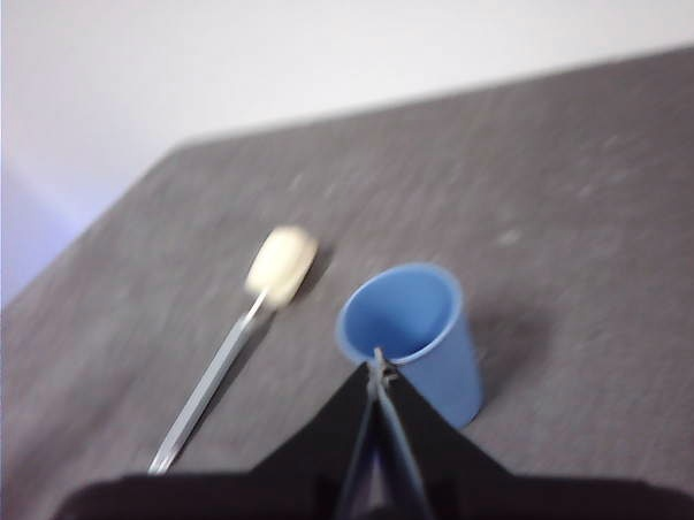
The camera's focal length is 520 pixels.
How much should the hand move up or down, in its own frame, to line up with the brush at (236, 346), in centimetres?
You'd move 18.7 cm down.

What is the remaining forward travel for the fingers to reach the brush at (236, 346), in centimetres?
Approx. 34.9 cm.

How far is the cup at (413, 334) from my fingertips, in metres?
Roughly 0.268 m.

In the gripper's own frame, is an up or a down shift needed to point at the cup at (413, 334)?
Move the gripper down.

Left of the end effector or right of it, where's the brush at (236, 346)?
Should be left.

